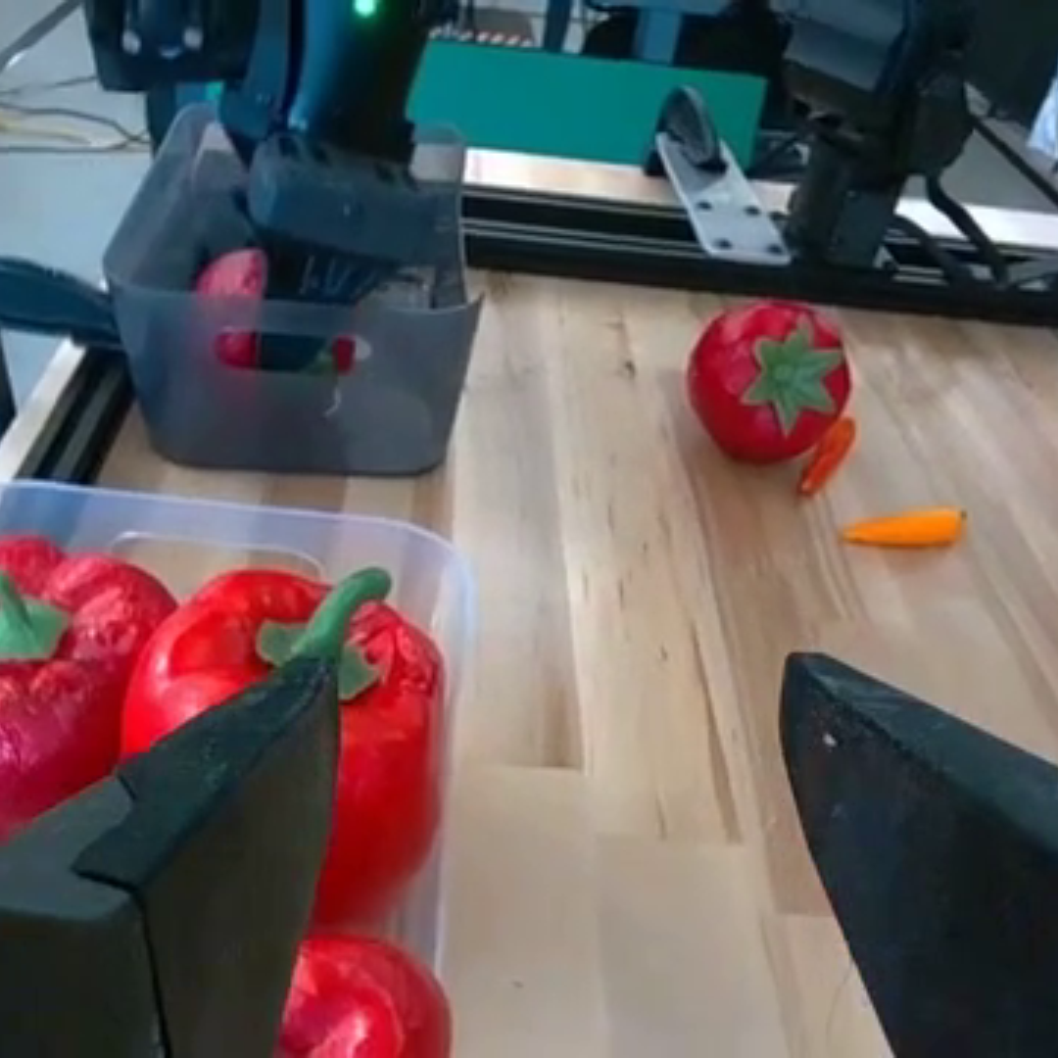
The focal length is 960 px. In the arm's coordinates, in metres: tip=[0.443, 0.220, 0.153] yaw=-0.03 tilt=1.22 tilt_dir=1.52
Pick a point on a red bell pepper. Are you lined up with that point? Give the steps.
Red bell pepper: at (365, 1012)
Spot straight below the gripper: below the picture
Offset right in the picture ~ -0.026 m
Offset up in the picture ~ -0.003 m
Picture right, in the arm's axes = (cos(yaw), sin(yaw)) = (cos(-0.03), sin(-0.03)) = (1.000, -0.030)
Picture up, in the arm's axes = (-sin(yaw), cos(yaw)) = (0.030, 1.000)
Move = offset right * picture right + offset up * picture up = -0.026 * (1.000, -0.030) + (-0.003) * (0.030, 1.000) = (-0.026, -0.002) m
Target = tip + move = (0.443, 0.220) + (-0.026, -0.002) = (0.417, 0.218) m
Distance to move = sqrt((-0.026)**2 + (-0.002)**2) = 0.026 m
Lined up (within 0.02 m)? 0.026 >= 0.02, so no
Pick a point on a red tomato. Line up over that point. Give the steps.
Red tomato: at (768, 371)
Spot straight below the gripper: below the picture
Offset right in the picture ~ 0.110 m
Offset up in the picture ~ 0.269 m
Picture right, in the arm's axes = (cos(yaw), sin(yaw)) = (cos(-0.03), sin(-0.03)) = (1.000, -0.030)
Picture up, in the arm's axes = (-sin(yaw), cos(yaw)) = (0.030, 1.000)
Move = offset right * picture right + offset up * picture up = 0.110 * (1.000, -0.030) + 0.269 * (0.030, 1.000) = (0.118, 0.266) m
Target = tip + move = (0.443, 0.220) + (0.118, 0.266) = (0.561, 0.486) m
Distance to move = sqrt(0.118**2 + 0.266**2) = 0.291 m
Lined up to begin with (within 0.02 m)? 0.291 >= 0.02, so no
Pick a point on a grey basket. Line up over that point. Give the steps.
Grey basket: at (233, 415)
Spot straight below the gripper: below the picture
Offset right in the picture ~ -0.100 m
Offset up in the picture ~ 0.233 m
Picture right, in the arm's axes = (cos(yaw), sin(yaw)) = (cos(-0.03), sin(-0.03)) = (1.000, -0.030)
Picture up, in the arm's axes = (-sin(yaw), cos(yaw)) = (0.030, 1.000)
Move = offset right * picture right + offset up * picture up = -0.100 * (1.000, -0.030) + 0.233 * (0.030, 1.000) = (-0.093, 0.236) m
Target = tip + move = (0.443, 0.220) + (-0.093, 0.236) = (0.350, 0.456) m
Distance to move = sqrt((-0.093)**2 + 0.236**2) = 0.254 m
Lined up to begin with (within 0.02 m)? 0.254 >= 0.02, so no
